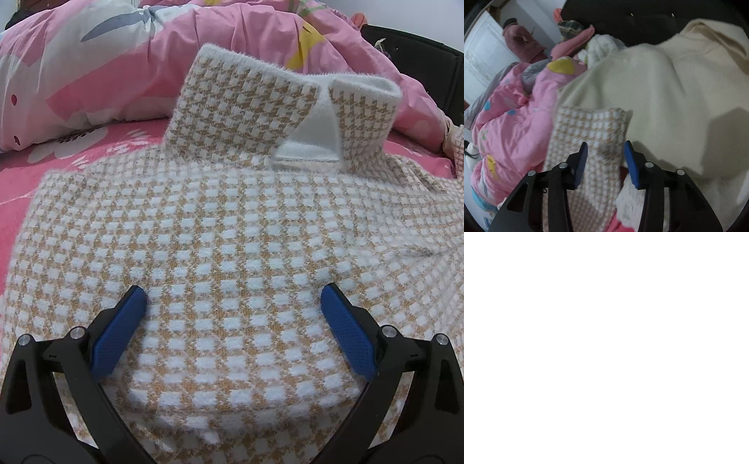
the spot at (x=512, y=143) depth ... 200 millimeters
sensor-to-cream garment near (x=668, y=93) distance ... 125 millimeters
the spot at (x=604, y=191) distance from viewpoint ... 124 millimeters
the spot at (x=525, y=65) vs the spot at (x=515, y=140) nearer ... the spot at (x=515, y=140)
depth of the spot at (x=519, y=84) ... 329 millimeters
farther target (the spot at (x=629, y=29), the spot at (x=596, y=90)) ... the spot at (x=629, y=29)
